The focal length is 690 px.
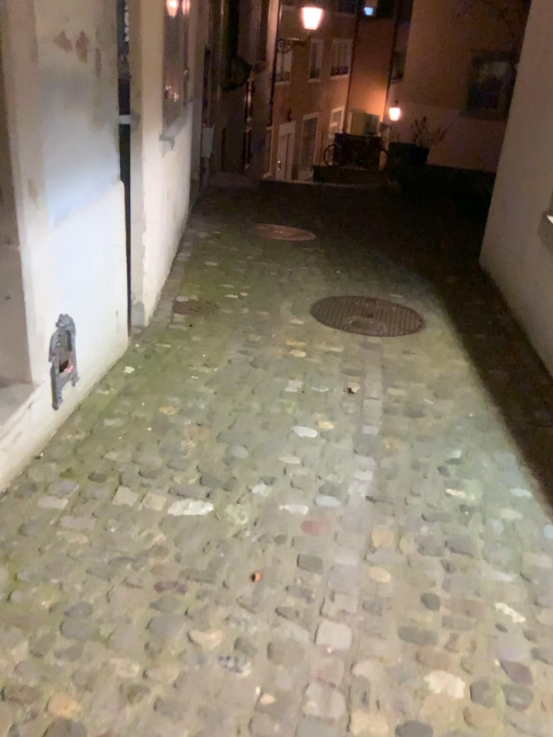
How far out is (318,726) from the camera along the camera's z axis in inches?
59.0

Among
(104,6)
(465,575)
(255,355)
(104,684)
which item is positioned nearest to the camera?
(104,684)

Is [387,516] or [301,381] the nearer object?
[387,516]

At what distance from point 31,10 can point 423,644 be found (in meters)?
2.02

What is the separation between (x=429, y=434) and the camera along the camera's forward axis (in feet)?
9.27

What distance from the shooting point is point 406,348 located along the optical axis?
3.73 m

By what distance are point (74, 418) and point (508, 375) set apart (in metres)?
2.12

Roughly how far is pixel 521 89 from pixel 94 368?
10.5 feet

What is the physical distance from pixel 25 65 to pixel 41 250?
1.82ft

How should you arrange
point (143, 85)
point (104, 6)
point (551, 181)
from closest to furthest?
point (104, 6), point (143, 85), point (551, 181)

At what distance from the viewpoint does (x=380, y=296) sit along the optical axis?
4.55 m

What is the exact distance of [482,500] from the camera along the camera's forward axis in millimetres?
2369

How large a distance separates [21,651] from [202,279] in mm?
3115

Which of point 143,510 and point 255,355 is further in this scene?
point 255,355

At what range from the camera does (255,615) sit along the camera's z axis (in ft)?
5.89

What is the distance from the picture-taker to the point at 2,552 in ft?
6.28

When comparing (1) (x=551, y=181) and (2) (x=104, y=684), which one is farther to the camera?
(1) (x=551, y=181)

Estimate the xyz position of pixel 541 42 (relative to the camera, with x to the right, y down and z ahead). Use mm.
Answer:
(1573, -1932, 4012)

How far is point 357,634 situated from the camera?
1.76m

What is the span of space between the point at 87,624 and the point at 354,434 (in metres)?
1.36

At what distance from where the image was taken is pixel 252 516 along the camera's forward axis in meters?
2.19

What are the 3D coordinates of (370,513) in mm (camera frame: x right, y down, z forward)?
(305, 468, 2263)

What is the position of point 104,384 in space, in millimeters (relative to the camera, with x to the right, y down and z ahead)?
(-722, 68, 2919)
